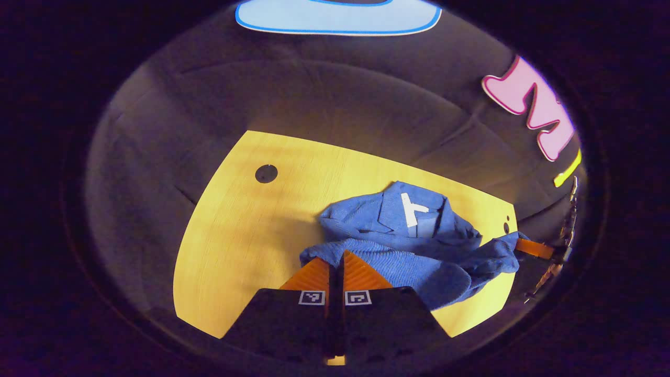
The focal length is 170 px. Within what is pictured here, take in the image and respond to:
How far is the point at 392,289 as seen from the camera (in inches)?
2.87

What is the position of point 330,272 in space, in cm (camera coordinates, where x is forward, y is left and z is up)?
(10.6, 0.3, -6.4)

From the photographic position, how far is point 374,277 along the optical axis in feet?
0.309

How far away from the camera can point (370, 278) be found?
3.67 inches

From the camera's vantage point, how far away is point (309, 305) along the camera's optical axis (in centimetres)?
6.4

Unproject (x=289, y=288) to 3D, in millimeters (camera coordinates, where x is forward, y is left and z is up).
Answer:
(82, 27, -65)

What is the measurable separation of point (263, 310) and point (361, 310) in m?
0.047

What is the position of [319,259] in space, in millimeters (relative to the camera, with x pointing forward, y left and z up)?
(122, 12, -61)

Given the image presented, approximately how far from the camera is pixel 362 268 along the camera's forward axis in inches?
4.24

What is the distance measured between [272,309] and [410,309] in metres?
0.065

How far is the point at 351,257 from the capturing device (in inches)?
4.87

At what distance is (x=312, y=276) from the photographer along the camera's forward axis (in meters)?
0.098

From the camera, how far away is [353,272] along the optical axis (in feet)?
0.338

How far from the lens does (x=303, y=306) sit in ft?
0.204
